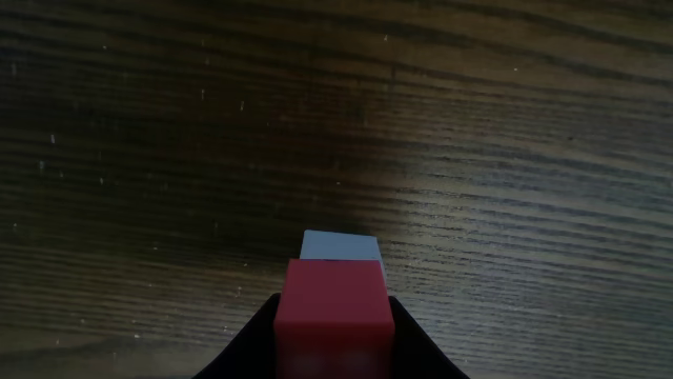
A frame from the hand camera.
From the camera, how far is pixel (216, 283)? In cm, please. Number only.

13

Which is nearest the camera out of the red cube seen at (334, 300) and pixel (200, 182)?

red cube seen at (334, 300)

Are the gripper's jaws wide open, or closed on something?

Closed on something

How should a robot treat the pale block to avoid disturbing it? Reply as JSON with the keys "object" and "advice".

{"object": "pale block", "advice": "Approach slowly from above and avoid bumping it sideways."}

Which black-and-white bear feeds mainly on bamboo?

The giant panda

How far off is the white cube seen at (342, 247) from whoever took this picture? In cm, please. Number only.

11

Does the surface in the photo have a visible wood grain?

Yes, it does

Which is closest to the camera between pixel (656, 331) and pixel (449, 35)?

pixel (449, 35)

